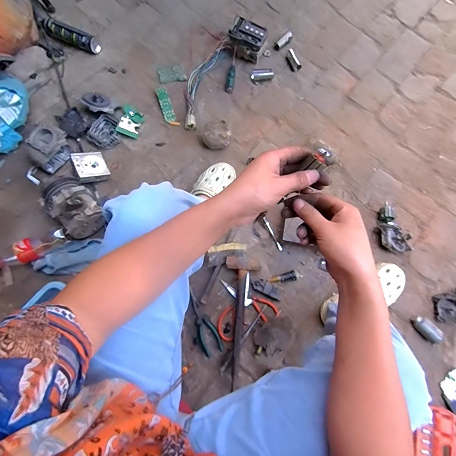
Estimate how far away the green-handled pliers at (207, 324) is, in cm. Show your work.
Edge pixels: (191, 288), (220, 351)
True size across the view ≈ 19.8 cm
Apparent size = √((220 - 191)² + (351 - 288)²) = 69 px
Focal length ≈ 280 px
Distance from the camera = focal length · true size / apparent size = 280 · 19.8 / 69 = 80.3 cm
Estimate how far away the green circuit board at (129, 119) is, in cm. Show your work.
Edge pixels: (135, 108), (125, 136)
True size across the view ≈ 9.8 cm
Apparent size = √((135 - 125)² + (136 - 108)²) = 30 px
Distance from the camera = focal length · true size / apparent size = 280 · 9.8 / 30 = 91.5 cm
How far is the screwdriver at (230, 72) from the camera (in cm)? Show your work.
Edge pixels: (236, 46), (227, 93)
True size across the view ≈ 16.6 cm
Apparent size = √((236 - 227)² + (93 - 46)²) = 48 px
Distance from the camera = focal length · true size / apparent size = 280 · 16.6 / 48 = 96.8 cm
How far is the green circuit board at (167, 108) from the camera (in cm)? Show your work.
Edge pixels: (159, 87), (173, 125)
True size across the view ≈ 13.9 cm
Apparent size = √((173 - 159)² + (125 - 87)²) = 40 px
Distance from the camera = focal length · true size / apparent size = 280 · 13.9 / 40 = 97.3 cm
